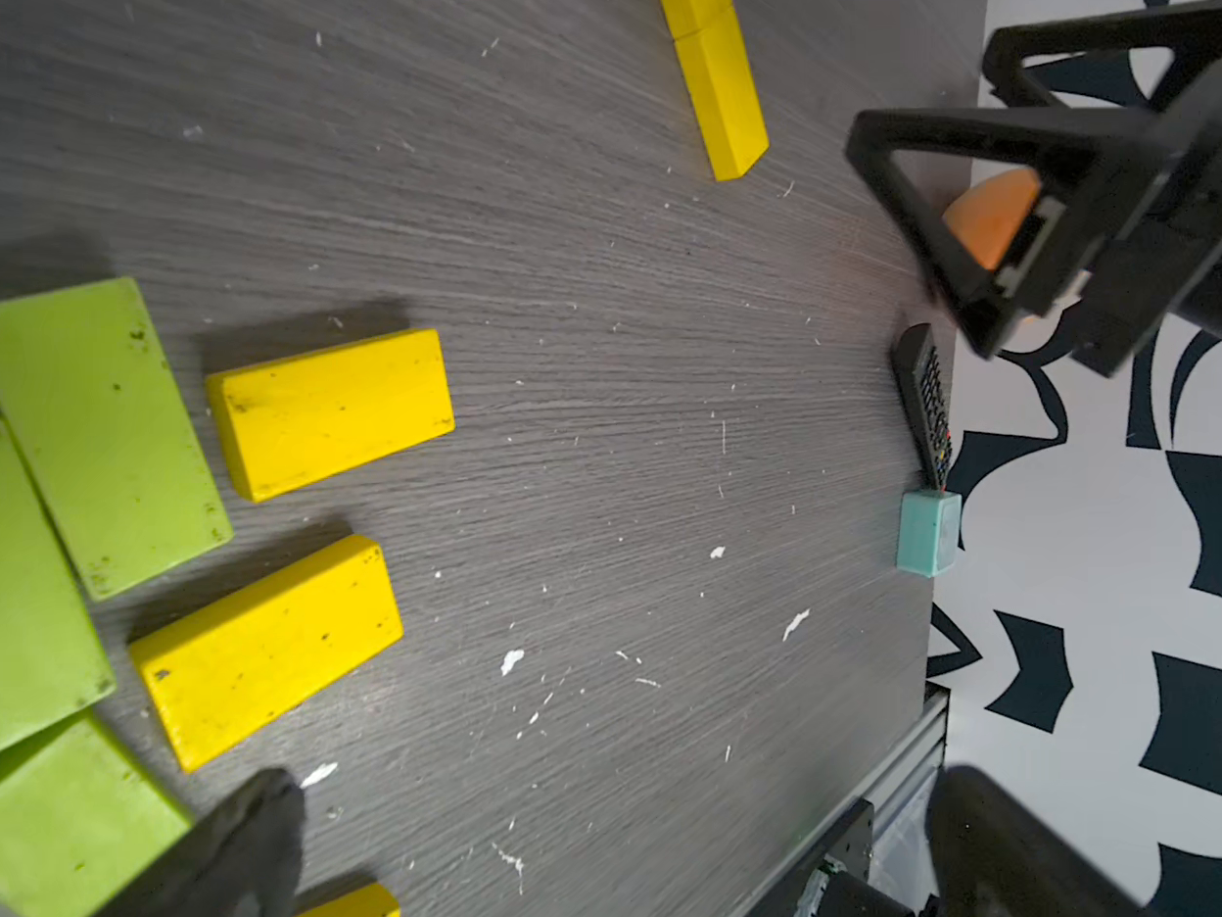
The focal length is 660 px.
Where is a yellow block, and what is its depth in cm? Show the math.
Position in the image: (322, 412)
Edges: (222, 441), (448, 390)
Size in pixels = sqrt((448 - 222)**2 + (441 - 390)**2) = 232 px
Real size ~ 6.1 cm
Distance from the camera = focal length * real size / size in pixels = 660 * 6.1 / 232 = 17.4 cm
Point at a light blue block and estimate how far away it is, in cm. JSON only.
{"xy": [929, 510], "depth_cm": 52.9}
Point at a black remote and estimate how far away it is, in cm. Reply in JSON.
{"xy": [916, 355], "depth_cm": 48.2}
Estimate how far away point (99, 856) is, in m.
0.146
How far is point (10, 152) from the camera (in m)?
0.135
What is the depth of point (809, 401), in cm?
40.7
